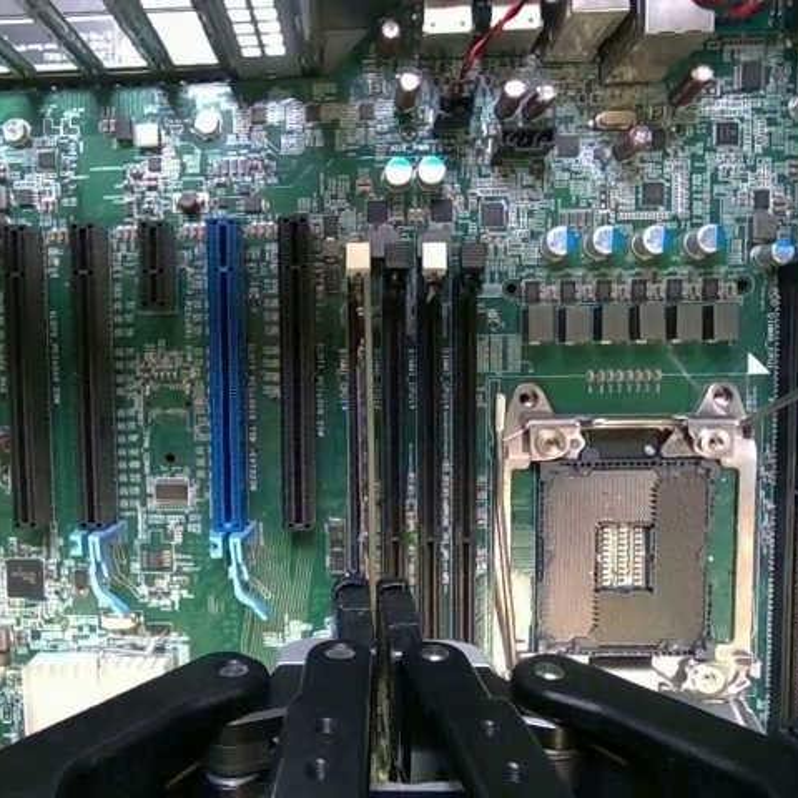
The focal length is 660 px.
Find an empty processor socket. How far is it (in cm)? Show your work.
Pixel: (622, 549)
Edge pixels: (624, 652), (627, 459)
Size in the image = sqrt((627 - 624)^2 + (652 - 459)^2) = 193 px
Real size ≈ 5.7 cm
Depth = focal length * real size / size in the image = 660 * 5.7 / 193 = 19.5 cm
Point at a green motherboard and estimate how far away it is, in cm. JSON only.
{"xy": [167, 414], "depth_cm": 19.8}
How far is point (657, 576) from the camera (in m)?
0.191
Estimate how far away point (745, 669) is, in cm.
19.1
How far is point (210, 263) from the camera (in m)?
0.187
